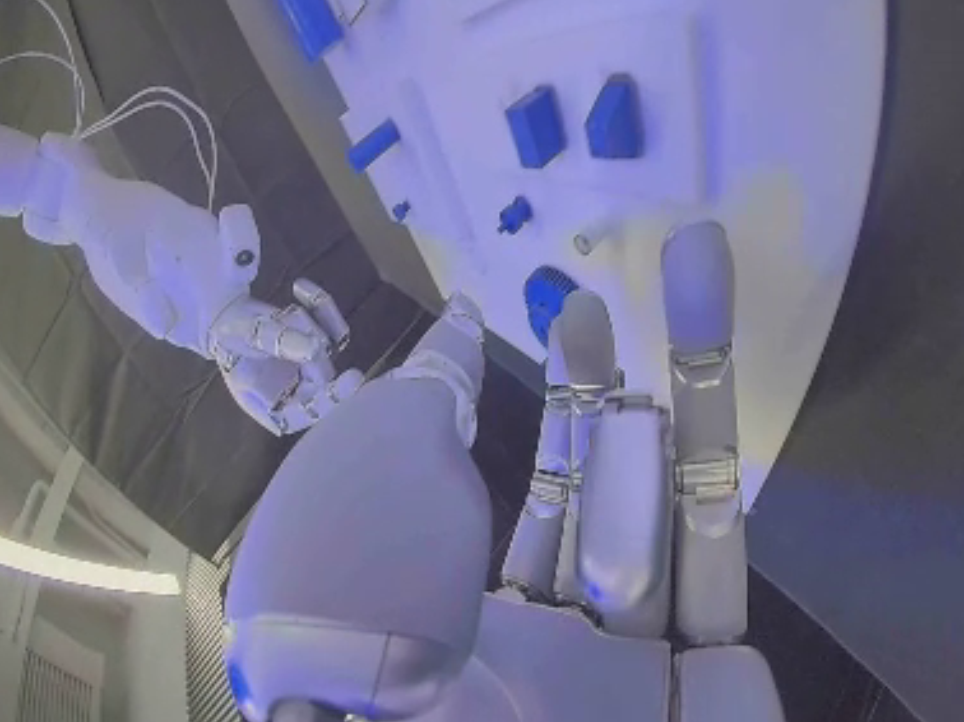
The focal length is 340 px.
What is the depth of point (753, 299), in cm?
10.7
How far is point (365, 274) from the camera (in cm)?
129.1
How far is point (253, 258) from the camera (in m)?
0.26
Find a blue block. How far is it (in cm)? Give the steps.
Pixel: (534, 123)
Edge pixels: (528, 96), (545, 163)
Size in the image = √((545 − 528)² + (163 − 96)²) = 69 px
True size ≈ 2.2 cm
Distance = focal length × true size / size in the image = 340 × 2.2 / 69 = 10.8 cm
